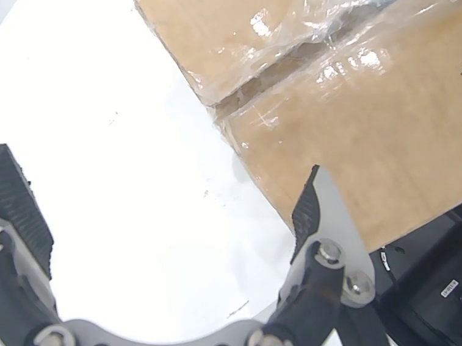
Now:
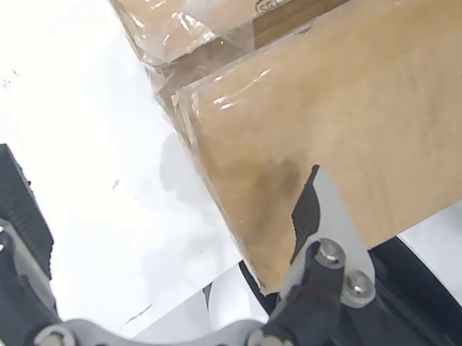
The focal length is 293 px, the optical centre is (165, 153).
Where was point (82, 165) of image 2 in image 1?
[171, 181]
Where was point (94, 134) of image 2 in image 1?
[178, 153]
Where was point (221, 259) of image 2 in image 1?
hidden
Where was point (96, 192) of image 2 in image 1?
[185, 202]
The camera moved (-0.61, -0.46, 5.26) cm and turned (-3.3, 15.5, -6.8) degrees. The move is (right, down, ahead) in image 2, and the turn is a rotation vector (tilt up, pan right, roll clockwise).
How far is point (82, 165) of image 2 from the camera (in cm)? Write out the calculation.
Same point in image 1: (171, 181)
Lens distortion: small
With the camera's turn undone = (171, 181) rotated by (3.3, -15.5, 6.8) degrees = (88, 160)
Parallax in x = 88 − 82 = 6 px, too small to triangulate
Depth by eye ≈ 32.5 cm
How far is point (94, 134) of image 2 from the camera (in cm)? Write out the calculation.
Same point in image 1: (178, 153)
Lens distortion: small
With the camera's turn undone = (178, 153) rotated by (3.3, -15.5, 6.8) degrees = (99, 133)
Parallax in x = 99 − 94 = 5 px, too small to triangulate
Depth by eye ≈ 32.3 cm
